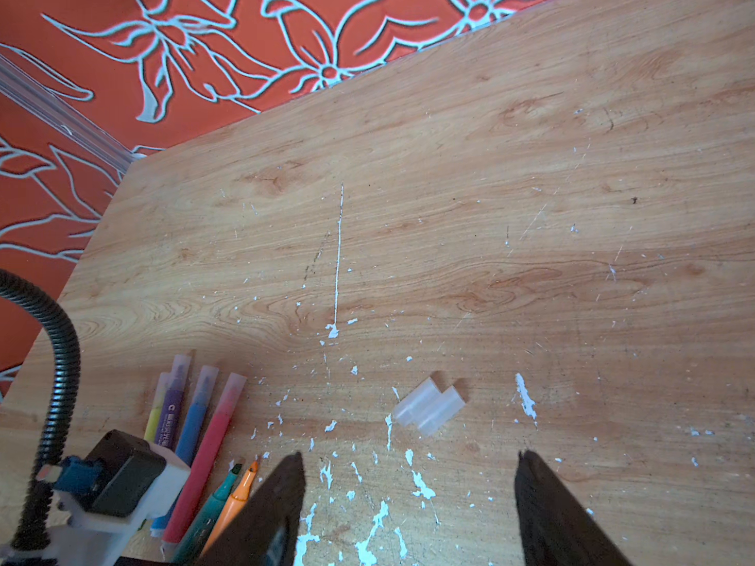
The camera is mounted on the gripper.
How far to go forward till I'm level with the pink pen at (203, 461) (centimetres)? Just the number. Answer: 14.1
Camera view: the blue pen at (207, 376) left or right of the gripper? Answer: left
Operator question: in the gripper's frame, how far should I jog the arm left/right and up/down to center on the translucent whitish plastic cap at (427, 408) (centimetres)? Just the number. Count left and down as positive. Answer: (-1.4, 10.4)
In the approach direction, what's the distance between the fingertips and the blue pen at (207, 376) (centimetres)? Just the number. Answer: 20.8
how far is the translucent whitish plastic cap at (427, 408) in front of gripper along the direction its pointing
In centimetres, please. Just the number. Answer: 11.8
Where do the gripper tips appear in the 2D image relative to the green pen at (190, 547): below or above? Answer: above
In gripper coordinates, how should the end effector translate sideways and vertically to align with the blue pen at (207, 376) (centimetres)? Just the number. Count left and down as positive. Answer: (20.1, 15.6)
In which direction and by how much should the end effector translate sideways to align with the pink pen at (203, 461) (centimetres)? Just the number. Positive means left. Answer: 17.8
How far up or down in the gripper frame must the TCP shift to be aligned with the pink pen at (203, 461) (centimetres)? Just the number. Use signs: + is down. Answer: 18.7
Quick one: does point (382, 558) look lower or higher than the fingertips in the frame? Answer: lower
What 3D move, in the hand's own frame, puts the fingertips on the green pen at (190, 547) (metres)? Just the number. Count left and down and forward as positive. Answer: (0.170, 0.214, 0.091)
